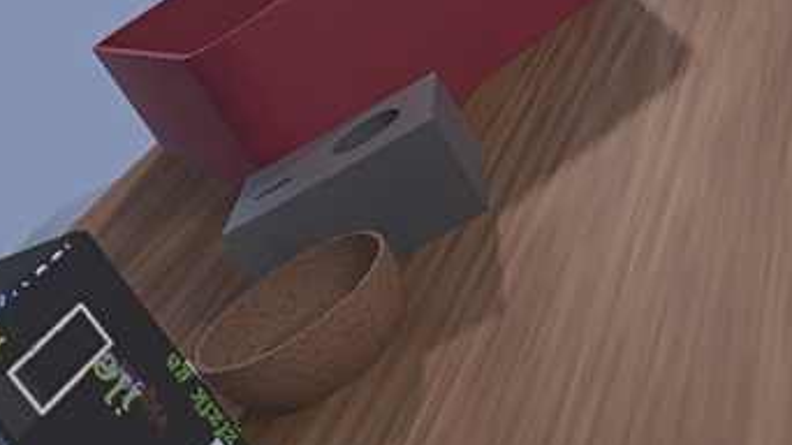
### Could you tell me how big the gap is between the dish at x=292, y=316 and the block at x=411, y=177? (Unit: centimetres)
1.1

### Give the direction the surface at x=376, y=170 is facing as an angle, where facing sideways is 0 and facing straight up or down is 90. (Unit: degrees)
0

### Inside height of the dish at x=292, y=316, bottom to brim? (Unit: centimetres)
1.3

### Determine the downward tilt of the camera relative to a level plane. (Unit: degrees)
18

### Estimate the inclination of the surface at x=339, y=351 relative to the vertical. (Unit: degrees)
12

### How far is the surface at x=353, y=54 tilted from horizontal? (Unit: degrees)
90

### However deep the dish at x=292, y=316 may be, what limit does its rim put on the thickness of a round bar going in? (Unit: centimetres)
4.9

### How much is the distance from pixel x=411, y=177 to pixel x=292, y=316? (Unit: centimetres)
4.6

